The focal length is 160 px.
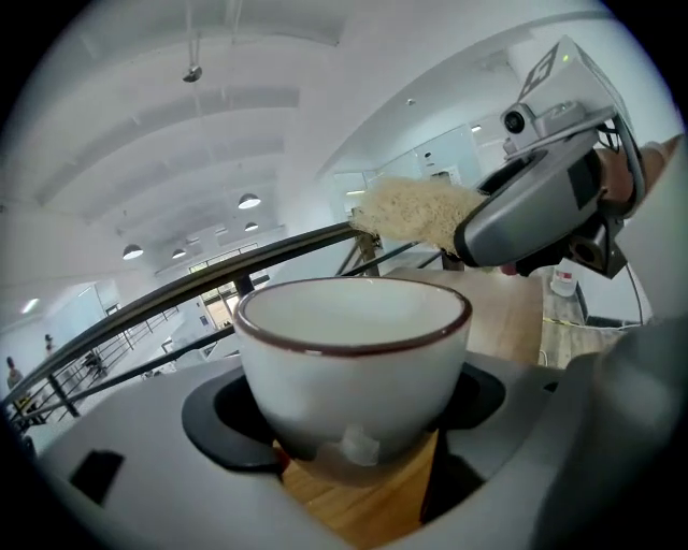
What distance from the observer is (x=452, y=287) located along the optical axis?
0.482 m

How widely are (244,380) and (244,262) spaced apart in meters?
0.553

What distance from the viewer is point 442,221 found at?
67mm

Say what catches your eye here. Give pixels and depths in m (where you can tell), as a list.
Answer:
- white cup (354, 353)
- sponge (414, 210): 0.074 m

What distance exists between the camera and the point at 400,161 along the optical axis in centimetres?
336.9

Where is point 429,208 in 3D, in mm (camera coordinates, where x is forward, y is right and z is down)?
(69, 39, -30)

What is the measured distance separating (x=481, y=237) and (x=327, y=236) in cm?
65.2

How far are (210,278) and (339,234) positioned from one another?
0.530 metres

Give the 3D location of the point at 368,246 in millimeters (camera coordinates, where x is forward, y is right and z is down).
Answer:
(2545, 343, -409)

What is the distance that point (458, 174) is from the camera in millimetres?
2606

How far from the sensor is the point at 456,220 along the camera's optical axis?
0.063m

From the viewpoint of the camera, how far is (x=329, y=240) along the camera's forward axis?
68.8 centimetres

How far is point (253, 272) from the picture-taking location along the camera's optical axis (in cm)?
53.5

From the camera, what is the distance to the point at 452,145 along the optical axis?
7.885 ft
